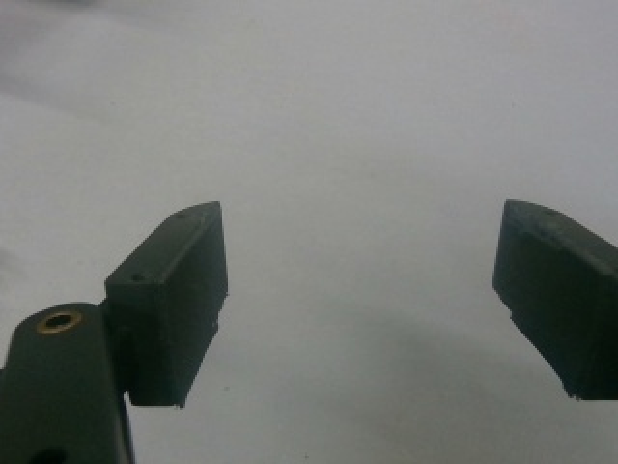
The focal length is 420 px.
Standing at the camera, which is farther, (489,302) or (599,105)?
(599,105)

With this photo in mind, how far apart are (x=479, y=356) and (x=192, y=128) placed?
0.146m

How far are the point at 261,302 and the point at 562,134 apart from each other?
14.4 cm

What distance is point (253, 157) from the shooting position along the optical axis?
175mm

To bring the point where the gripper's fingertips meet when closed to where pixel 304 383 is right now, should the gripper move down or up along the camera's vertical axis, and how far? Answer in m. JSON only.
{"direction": "down", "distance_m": 0.040}

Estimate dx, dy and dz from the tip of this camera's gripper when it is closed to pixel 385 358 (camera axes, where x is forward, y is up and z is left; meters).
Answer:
(0.019, -0.033, -0.009)

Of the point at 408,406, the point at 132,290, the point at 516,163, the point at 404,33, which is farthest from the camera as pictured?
the point at 404,33

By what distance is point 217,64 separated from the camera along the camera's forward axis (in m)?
0.207

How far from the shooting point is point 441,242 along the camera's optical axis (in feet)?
0.492

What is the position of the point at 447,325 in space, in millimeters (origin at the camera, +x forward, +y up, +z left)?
(134, -30, -45)

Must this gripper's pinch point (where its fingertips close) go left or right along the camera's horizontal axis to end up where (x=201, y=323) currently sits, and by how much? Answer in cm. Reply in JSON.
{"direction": "left", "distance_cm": 3.6}

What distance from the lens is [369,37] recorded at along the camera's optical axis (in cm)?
21.2

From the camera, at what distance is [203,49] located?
0.214 m

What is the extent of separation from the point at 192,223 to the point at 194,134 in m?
0.105

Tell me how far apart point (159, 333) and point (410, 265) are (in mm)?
96

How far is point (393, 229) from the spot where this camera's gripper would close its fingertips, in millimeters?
46

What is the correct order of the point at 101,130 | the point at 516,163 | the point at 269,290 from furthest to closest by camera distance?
the point at 101,130, the point at 516,163, the point at 269,290

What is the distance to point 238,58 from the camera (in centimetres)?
20.8

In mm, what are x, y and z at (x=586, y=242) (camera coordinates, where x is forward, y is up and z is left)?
(76, -2, -52)

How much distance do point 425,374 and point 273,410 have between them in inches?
1.86

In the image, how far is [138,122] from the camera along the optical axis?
189mm

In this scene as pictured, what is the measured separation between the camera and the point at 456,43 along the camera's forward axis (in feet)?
0.677

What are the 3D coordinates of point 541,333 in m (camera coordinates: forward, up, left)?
(0.083, -0.021, -0.048)

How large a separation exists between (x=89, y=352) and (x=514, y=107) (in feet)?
0.613

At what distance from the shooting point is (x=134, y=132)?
0.186 m

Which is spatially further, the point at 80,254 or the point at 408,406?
the point at 80,254
